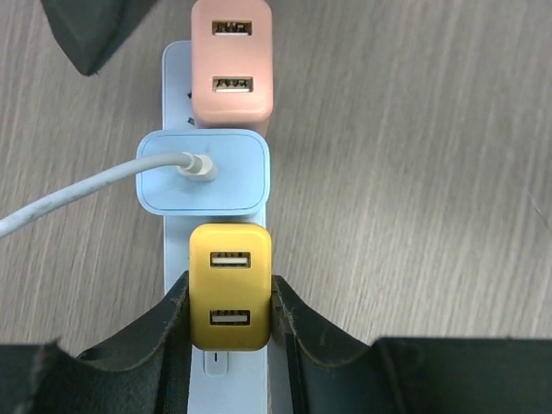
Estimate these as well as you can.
the connector at (232,92) distance from the light blue plug at (238,152): 2cm
max dimension of the yellow plug at (230,267): 4cm
